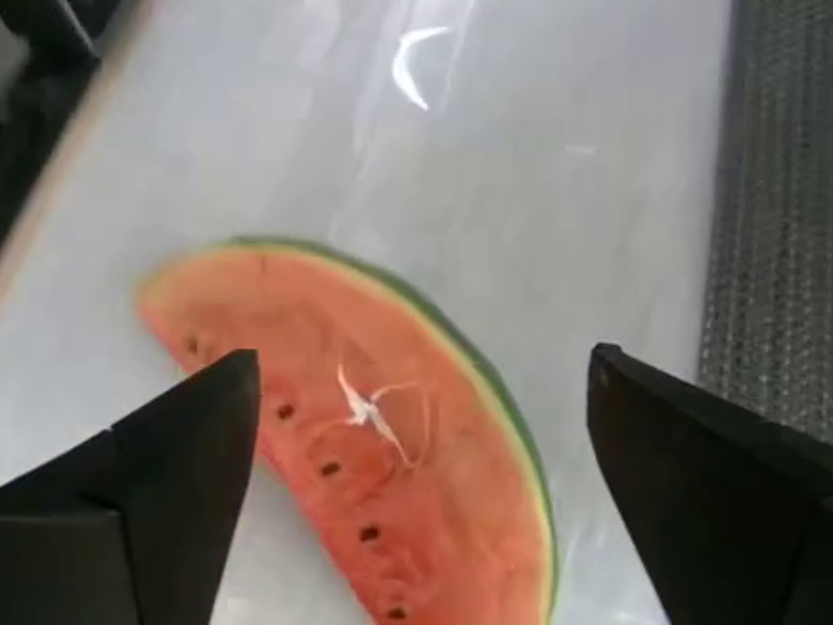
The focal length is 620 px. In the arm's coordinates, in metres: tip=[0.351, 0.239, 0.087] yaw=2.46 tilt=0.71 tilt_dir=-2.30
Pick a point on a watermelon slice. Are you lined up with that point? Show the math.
Watermelon slice: at (364, 422)
Spot straight below the gripper: (404, 426)
Error right in the image: about -0.010 m
Error up in the image: about 0.001 m
Image right, in the arm's axes = (cos(yaw), sin(yaw)) = (cos(2.46), sin(2.46)) = (-0.777, 0.630)
Image up, in the arm's axes = (-sin(yaw), cos(yaw)) = (-0.630, -0.777)
Move = error right * image right + error up * image up = -0.010 * (-0.777, 0.630) + 0.001 * (-0.630, -0.777) = (0.007, -0.007) m
Goal = tip + move = (0.351, 0.239) + (0.007, -0.007) = (0.358, 0.232) m
Length of the move = sqrt(0.007^2 + (-0.007)^2) = 0.010 m
Lined up (within 0.02 m)? 0.010 < 0.02, so yes
